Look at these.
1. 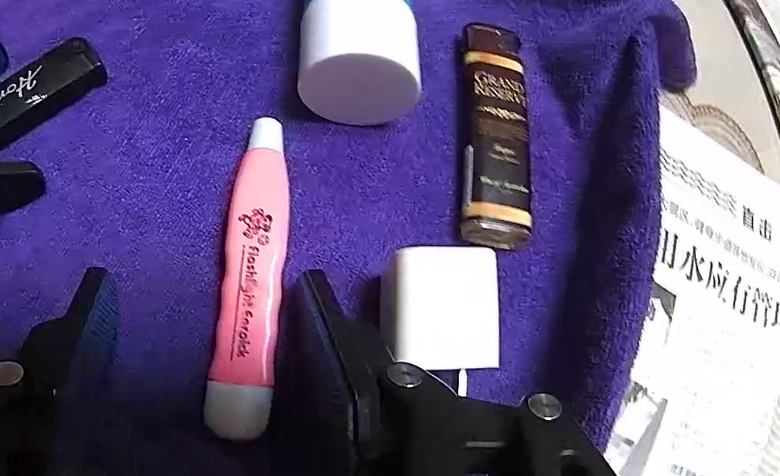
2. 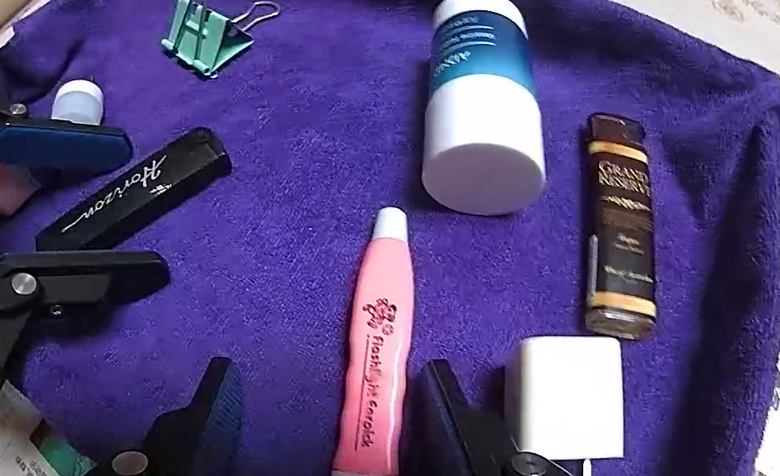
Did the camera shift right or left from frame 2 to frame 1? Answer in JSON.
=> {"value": "right"}
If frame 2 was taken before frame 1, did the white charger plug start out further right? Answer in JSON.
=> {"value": "yes"}
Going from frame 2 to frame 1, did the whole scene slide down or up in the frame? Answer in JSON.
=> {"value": "up"}
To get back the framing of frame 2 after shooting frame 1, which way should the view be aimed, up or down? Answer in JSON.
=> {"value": "up"}
